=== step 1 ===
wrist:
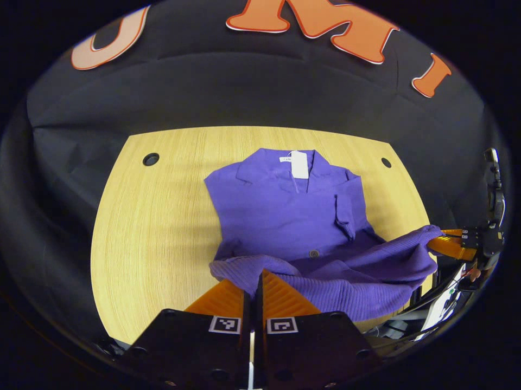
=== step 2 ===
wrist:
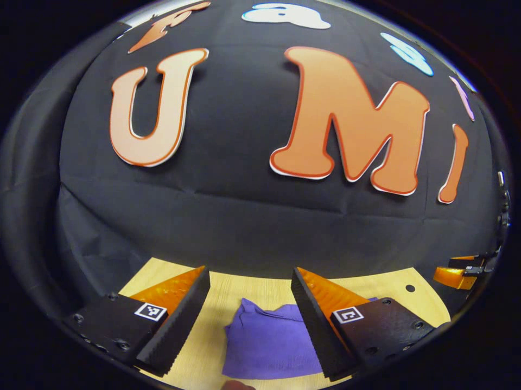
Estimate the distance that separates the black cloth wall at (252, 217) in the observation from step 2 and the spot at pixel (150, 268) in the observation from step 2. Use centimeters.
About 36.4 centimeters
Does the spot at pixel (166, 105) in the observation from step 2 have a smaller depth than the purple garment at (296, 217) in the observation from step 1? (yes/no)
Yes
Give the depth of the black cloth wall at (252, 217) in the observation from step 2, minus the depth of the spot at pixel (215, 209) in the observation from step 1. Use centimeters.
-10.0 centimeters
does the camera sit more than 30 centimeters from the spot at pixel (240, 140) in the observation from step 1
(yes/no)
Yes
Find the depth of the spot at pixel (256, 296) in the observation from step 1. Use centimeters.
About 10.0 centimeters
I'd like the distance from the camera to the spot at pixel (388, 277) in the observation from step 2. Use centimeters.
About 38.4 centimeters
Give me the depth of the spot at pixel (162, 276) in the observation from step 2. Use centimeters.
About 36.4 centimeters
